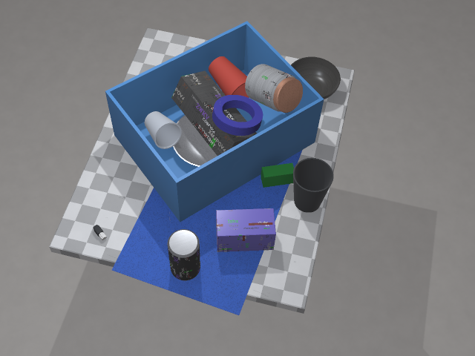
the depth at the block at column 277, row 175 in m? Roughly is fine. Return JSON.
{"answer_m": 1.6}
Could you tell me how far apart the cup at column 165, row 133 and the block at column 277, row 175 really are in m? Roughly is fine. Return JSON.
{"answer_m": 0.3}
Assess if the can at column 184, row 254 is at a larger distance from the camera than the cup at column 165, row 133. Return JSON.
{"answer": false}
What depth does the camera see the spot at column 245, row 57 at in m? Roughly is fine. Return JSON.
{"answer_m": 1.8}
